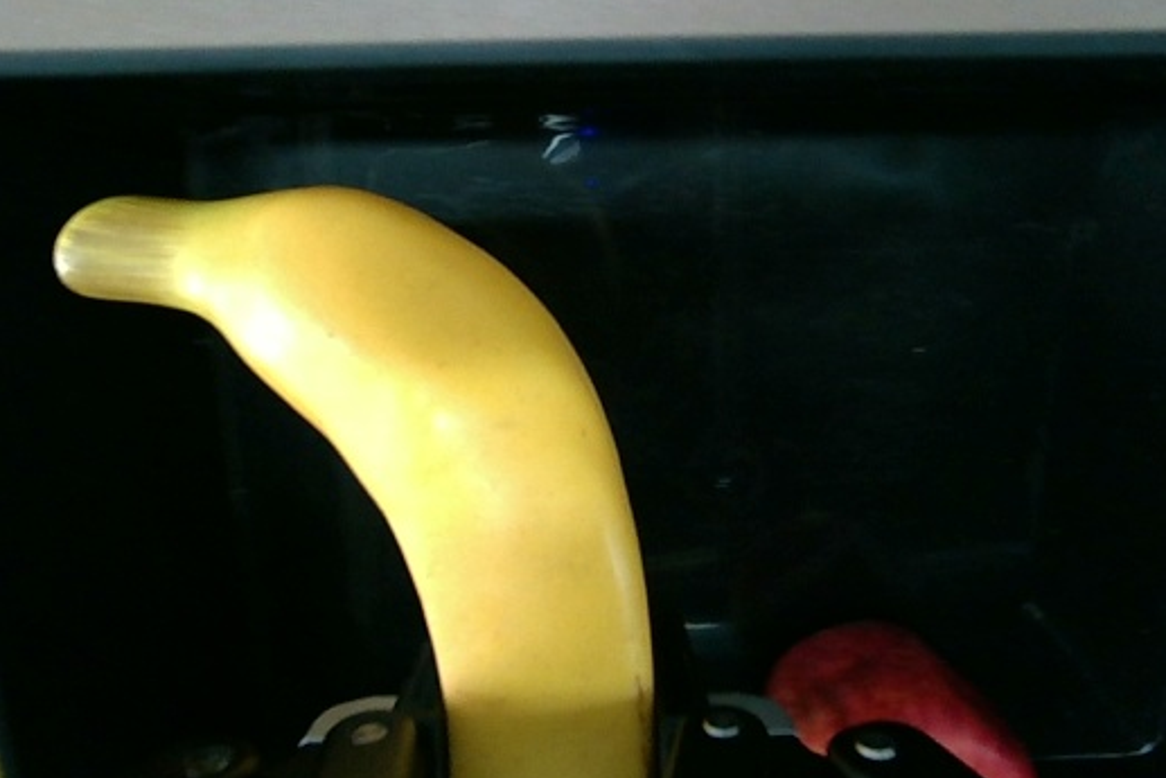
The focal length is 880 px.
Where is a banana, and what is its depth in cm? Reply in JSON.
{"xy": [443, 382], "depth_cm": 12.0}
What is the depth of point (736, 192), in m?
0.24
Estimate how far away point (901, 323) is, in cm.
25.5
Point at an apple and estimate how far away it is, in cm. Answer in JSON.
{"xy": [864, 670], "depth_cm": 24.4}
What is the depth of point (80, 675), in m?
0.20
